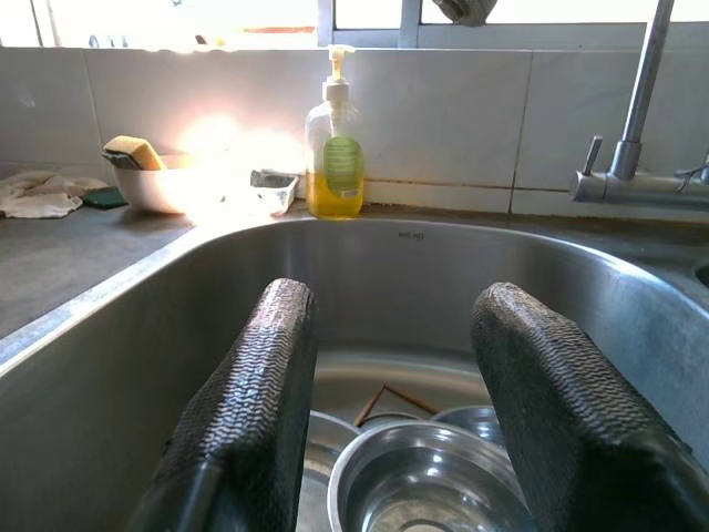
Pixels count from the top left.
1. Before I pick it up, is the sponge at column 126, row 152 wider than 0.07 m? Yes or no?
no
2. the sponge at column 126, row 152 vs the small steel bowl at column 410, row 476, which is further away
the sponge
